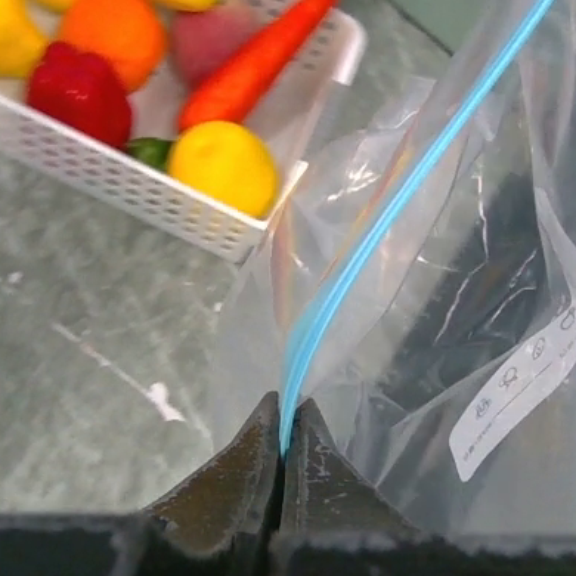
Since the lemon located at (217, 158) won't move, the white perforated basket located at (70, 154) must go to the right in the image to meet it.
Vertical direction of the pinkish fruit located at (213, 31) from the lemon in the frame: up
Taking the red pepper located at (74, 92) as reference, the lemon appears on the right side in the photo.
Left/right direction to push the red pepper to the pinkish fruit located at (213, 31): right.
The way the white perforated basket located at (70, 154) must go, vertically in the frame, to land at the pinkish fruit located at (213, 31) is up.
